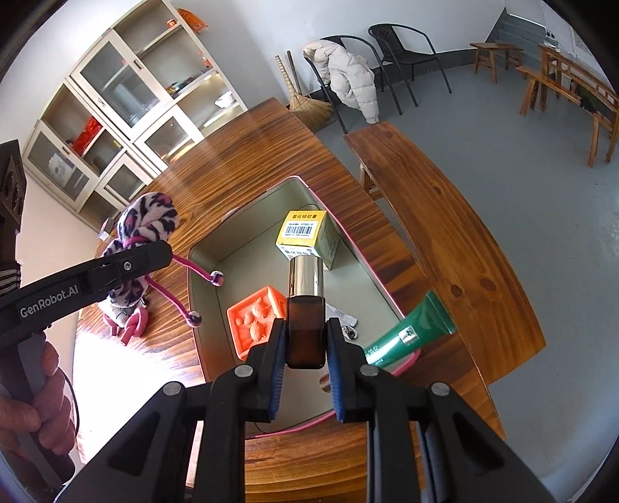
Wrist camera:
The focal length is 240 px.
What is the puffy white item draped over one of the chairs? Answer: It is a jacket.
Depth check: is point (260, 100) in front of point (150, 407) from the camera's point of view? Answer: Nope
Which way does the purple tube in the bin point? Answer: The tube is green, not purple.
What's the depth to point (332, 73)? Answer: 128.8 cm
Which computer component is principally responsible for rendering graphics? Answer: The graphics processing unit.
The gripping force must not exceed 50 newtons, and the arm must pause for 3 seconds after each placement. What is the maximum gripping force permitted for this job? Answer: The maximum permitted gripping force is 50 newtons.
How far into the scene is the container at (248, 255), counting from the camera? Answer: 31.7 cm
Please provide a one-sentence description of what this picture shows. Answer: A black gripper holds a dark brown item with a metallic top above a bin of assorted objects on a wooden table, with benches, chairs and a cabinet in the room beyond.
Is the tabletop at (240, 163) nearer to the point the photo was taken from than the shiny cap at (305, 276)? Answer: Nope
